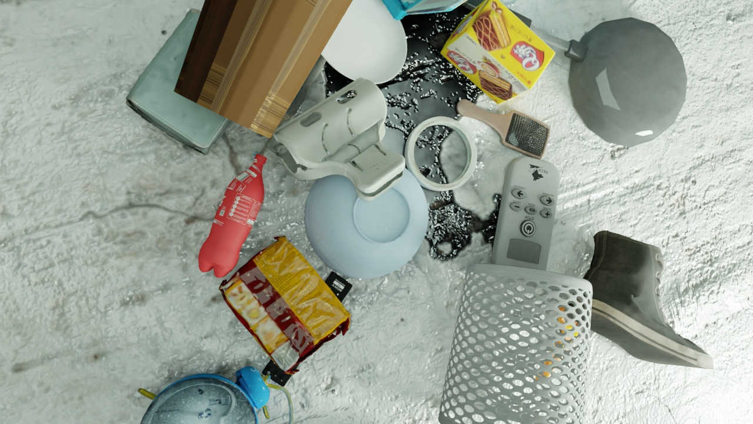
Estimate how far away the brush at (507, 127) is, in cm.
69.8
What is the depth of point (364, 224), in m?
0.581
